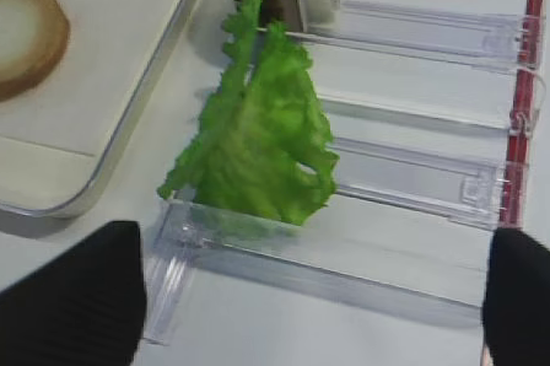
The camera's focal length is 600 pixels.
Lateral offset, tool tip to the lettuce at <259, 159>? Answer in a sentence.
Relative to the jaws, the side-to-side position of the lettuce at <259, 159> is 3.0 centimetres to the left.

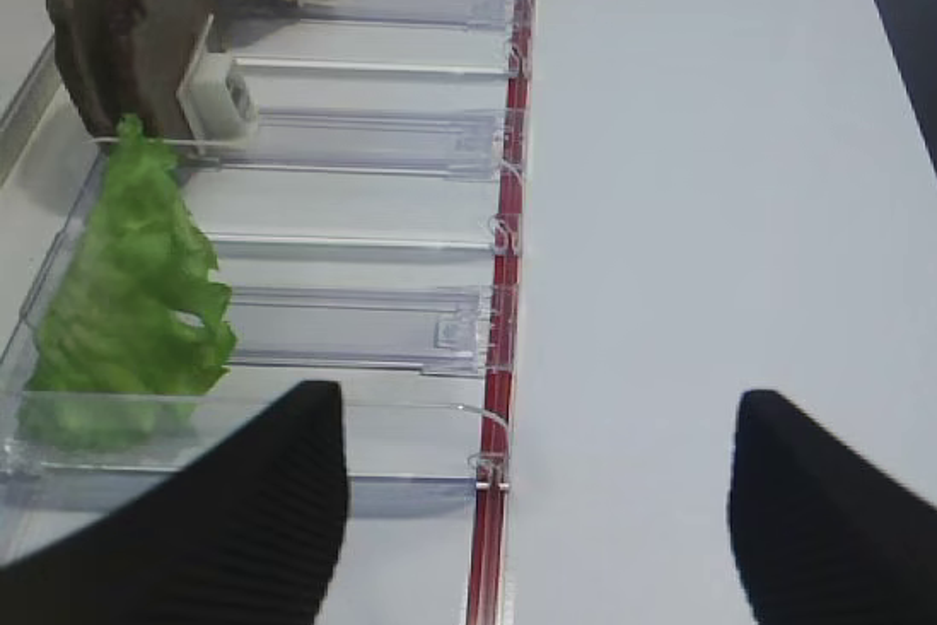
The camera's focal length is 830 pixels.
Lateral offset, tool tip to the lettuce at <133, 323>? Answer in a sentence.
Relative to the jaws, the side-to-side position of the lettuce at <133, 323> is 13.5 centimetres to the left.

